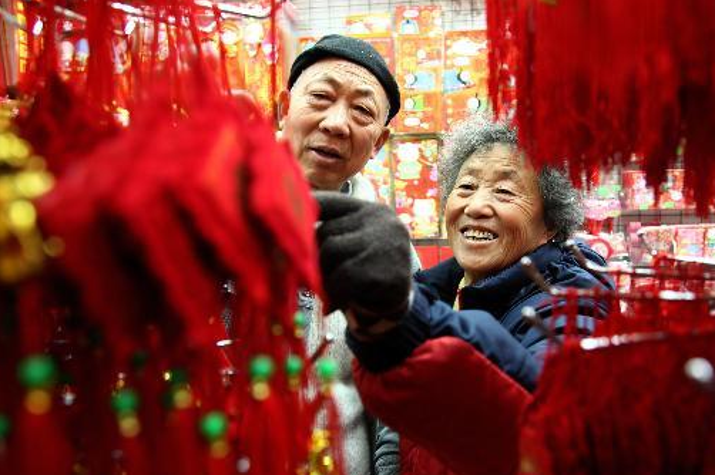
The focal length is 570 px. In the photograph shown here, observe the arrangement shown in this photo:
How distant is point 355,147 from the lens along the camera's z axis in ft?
3.61

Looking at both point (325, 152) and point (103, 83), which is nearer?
point (103, 83)

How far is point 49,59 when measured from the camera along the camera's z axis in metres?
0.51

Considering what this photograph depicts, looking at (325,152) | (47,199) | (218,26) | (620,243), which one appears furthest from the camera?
(620,243)

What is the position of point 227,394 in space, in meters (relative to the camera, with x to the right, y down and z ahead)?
(-0.10, 0.12, 0.44)

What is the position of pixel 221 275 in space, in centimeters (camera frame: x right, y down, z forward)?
(-8, 2, 35)

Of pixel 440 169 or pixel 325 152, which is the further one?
pixel 440 169

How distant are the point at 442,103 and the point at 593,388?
4.88 ft

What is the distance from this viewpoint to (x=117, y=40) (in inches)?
23.4

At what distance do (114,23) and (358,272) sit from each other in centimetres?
35

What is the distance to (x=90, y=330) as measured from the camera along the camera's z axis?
389 mm

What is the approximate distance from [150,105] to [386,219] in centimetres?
23

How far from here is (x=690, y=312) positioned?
567 mm

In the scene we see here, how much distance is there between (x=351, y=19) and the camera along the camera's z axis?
1893 millimetres

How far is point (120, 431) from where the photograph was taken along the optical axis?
379mm

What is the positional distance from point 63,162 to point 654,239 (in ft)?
5.32

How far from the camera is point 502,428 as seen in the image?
664mm

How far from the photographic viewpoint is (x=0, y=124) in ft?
1.15

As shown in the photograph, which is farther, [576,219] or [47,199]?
[576,219]

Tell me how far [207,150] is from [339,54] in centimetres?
84

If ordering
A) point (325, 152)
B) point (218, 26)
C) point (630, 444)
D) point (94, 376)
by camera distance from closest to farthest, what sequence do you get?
point (94, 376), point (630, 444), point (218, 26), point (325, 152)

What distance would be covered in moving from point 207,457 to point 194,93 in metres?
0.24

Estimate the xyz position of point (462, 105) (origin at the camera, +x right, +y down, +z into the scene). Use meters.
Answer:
(0.34, -0.43, 1.86)
